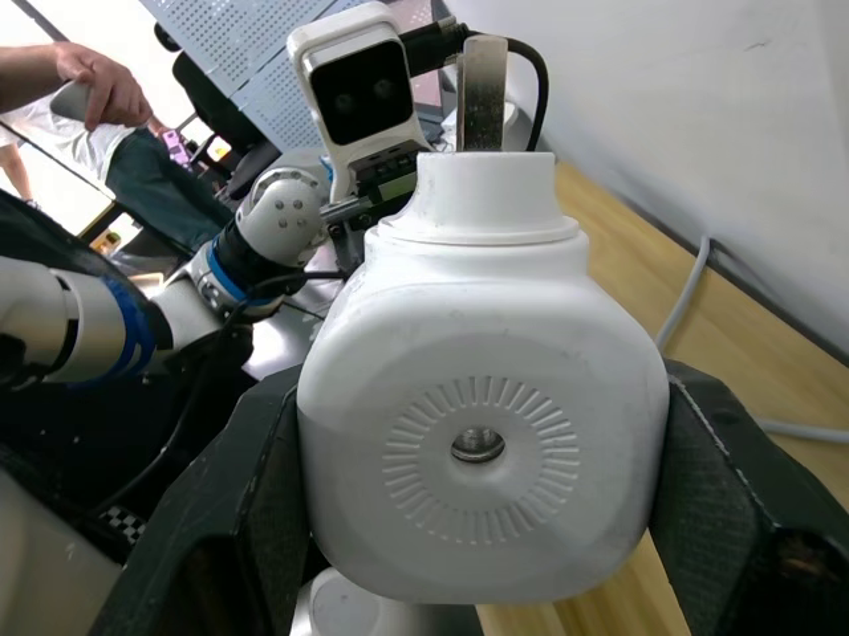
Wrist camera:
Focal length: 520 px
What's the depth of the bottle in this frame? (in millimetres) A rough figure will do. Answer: 76 millimeters.
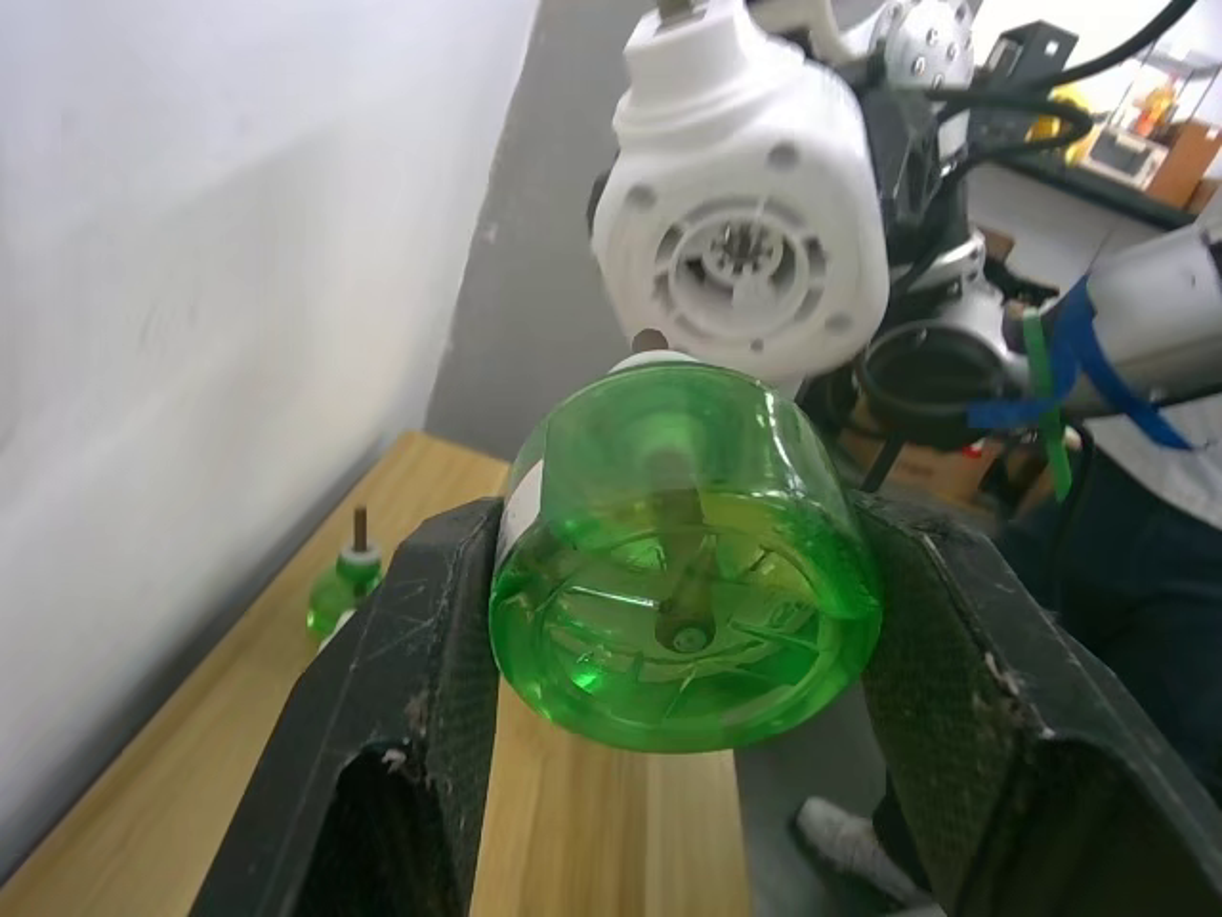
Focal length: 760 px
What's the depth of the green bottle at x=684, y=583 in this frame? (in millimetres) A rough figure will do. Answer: 82 millimeters.
